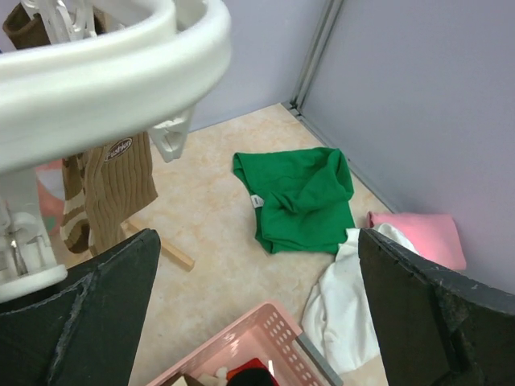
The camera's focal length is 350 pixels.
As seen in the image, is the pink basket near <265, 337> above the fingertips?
No.
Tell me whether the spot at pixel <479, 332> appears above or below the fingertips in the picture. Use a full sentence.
The spot at pixel <479, 332> appears below the fingertips in the picture.
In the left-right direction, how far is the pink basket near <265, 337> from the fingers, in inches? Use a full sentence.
Lining my fingers up with the pink basket near <265, 337> takes a sideways move of 0.5 in to the right.
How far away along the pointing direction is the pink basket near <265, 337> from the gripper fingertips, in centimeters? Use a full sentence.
Moving straight along its axis, the tool tip reaches the level of the pink basket near <265, 337> after 9.1 cm.
